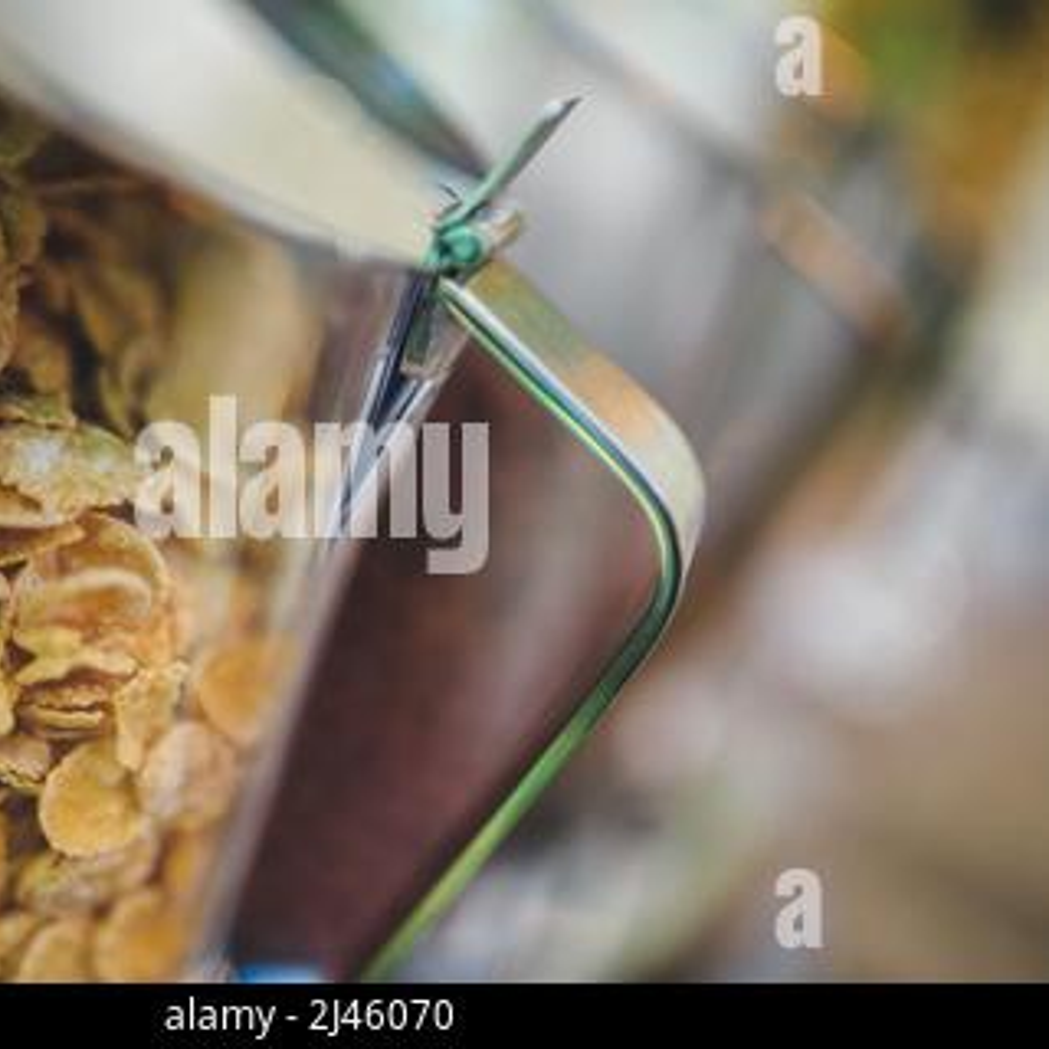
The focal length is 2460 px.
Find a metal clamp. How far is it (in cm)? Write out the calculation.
Location: (608, 444)
Edge pixels: (385, 975), (568, 109)
Apparent size = sqrt((568 - 385)^2 + (975 - 109)^2) = 885 px
Physical size: about 11.5 cm
Depth = focal length * physical size / apparent size = 2460 * 11.5 / 885 = 32.0 cm
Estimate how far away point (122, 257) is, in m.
0.312
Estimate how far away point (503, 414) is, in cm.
40.5
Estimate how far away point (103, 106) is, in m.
0.300
